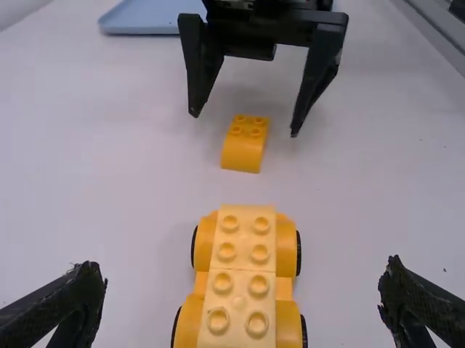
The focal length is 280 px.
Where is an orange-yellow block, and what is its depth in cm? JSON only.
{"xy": [248, 132], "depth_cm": 22.9}
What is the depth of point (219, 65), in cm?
26.4
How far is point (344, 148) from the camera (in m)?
0.246
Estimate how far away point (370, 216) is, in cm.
19.7
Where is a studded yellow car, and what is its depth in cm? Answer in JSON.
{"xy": [245, 257], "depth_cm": 13.9}
